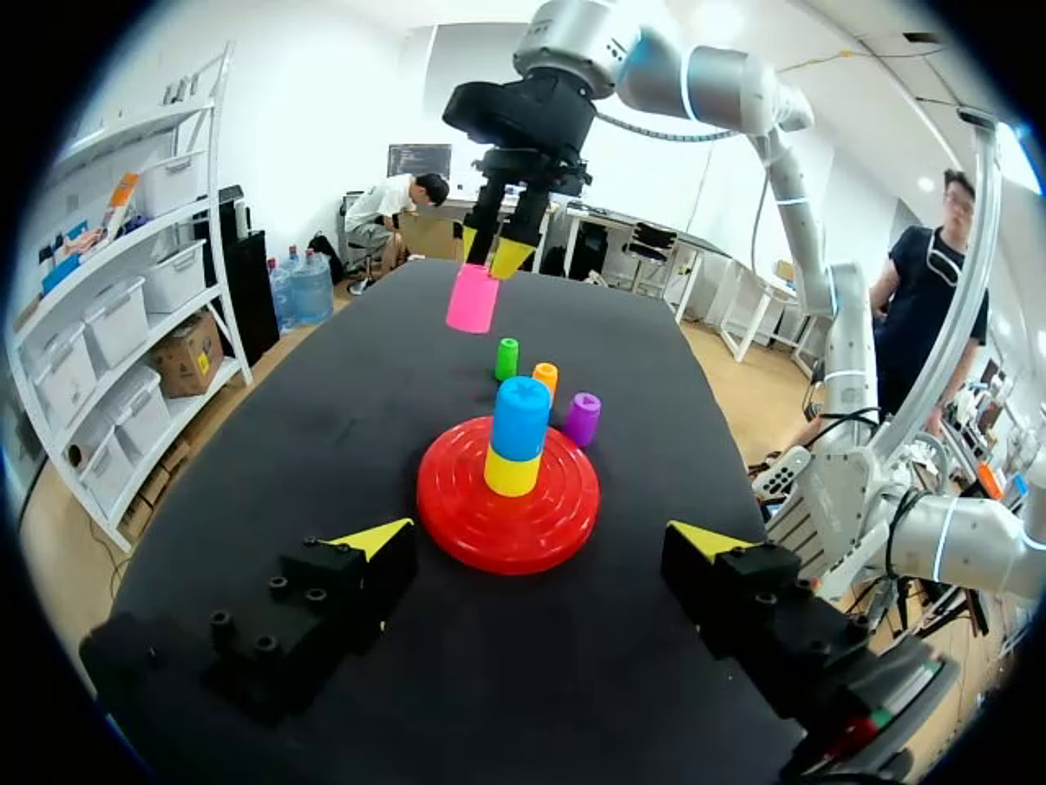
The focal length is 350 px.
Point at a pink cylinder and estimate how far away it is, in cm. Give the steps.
Position in the image: (474, 295)
Edges: (466, 330), (480, 266)
Apparent span = √((480 - 466)² + (330 - 266)²) = 66 px
Actual span ≈ 5.7 cm
Depth = focal length · actual span / apparent span = 350 · 5.7 / 66 = 30.2 cm
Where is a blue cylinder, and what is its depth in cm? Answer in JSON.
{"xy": [525, 401], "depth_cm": 24.1}
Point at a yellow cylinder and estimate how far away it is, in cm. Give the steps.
Position in the image: (510, 478)
Edges: (484, 469), (537, 478)
Apparent span = √((537 - 484)² + (478 - 469)²) = 54 px
Actual span ≈ 4.6 cm
Depth = focal length · actual span / apparent span = 350 · 4.6 / 54 = 29.8 cm
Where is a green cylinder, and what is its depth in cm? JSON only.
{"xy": [507, 363], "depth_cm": 45.0}
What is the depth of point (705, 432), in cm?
45.1
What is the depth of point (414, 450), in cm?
34.3
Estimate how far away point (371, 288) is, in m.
0.660
